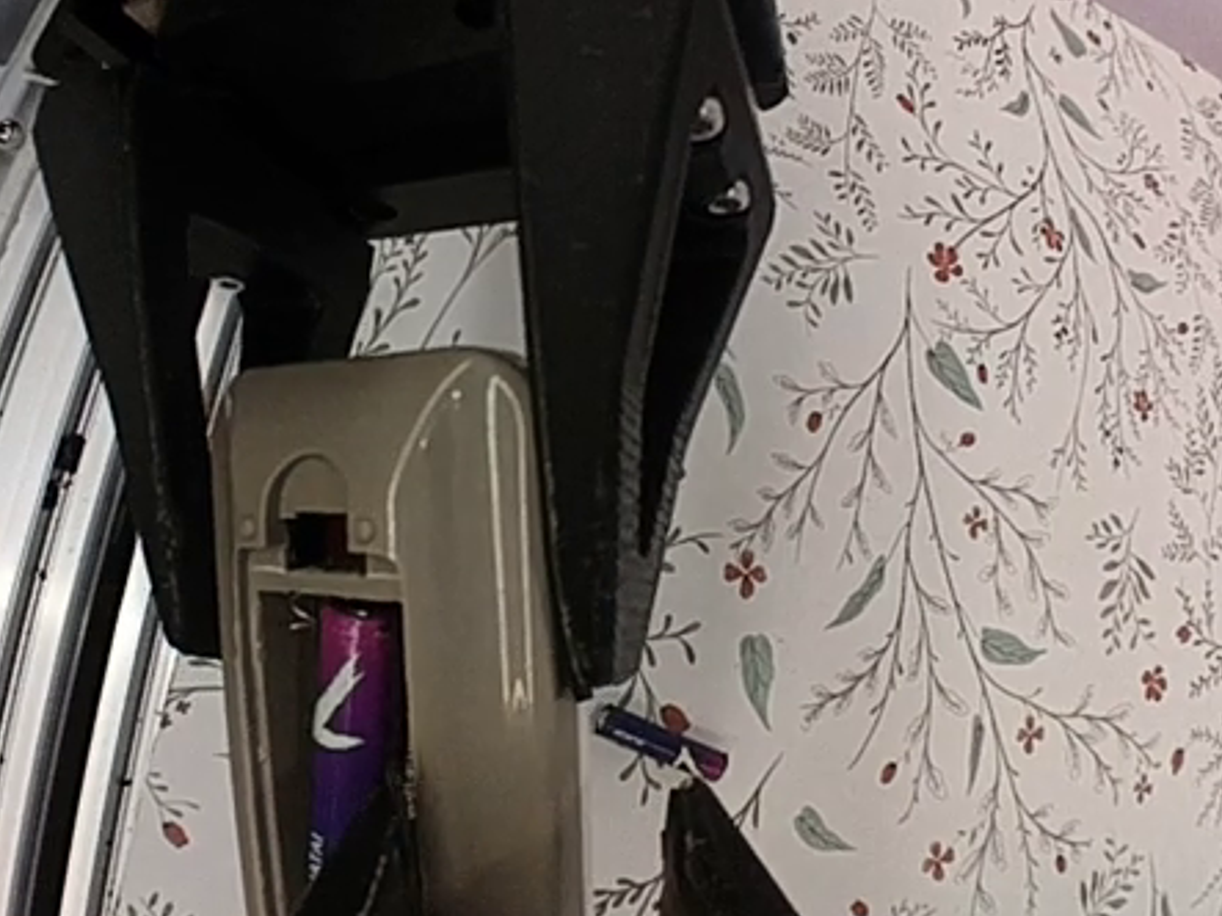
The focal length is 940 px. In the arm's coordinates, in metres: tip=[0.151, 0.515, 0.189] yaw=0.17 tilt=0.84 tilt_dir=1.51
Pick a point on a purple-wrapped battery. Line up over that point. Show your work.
Purple-wrapped battery: pixel (359, 635)
Where the gripper would land: (538, 819)
Error right in the image ~ -0.019 m
Error up in the image ~ 0.020 m
Image right, in the arm's axes = (cos(yaw), sin(yaw)) = (cos(0.17), sin(0.17)) = (0.986, 0.169)
Image up, in the arm's axes = (-sin(yaw), cos(yaw)) = (-0.169, 0.986)
Move = error right * image right + error up * image up = -0.019 * (0.986, 0.169) + 0.020 * (-0.169, 0.986) = (-0.022, 0.017) m
Target = tip + move = (0.151, 0.515) + (-0.022, 0.017) = (0.129, 0.532) m
Distance to move = sqrt((-0.022)**2 + 0.017**2) = 0.028 m
Already lined up (within 0.02 m)? 0.028 >= 0.02, so no
